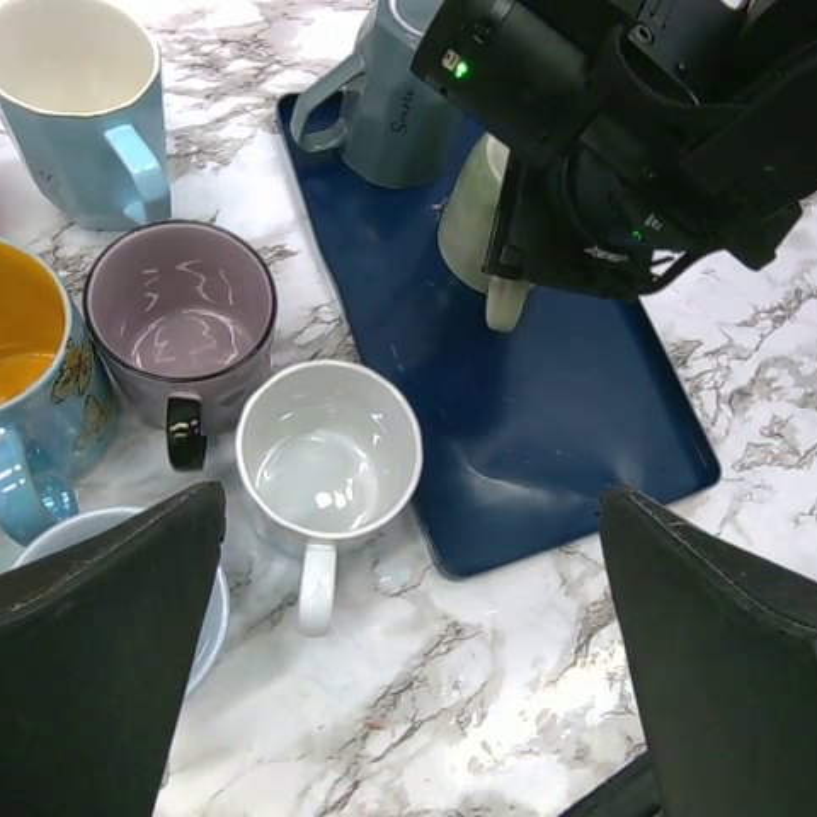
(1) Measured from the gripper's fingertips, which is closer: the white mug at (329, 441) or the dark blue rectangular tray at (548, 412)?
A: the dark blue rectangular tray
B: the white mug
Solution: B
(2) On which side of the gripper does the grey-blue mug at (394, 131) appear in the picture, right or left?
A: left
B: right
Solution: A
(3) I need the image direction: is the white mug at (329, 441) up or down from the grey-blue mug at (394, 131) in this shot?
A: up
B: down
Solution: B
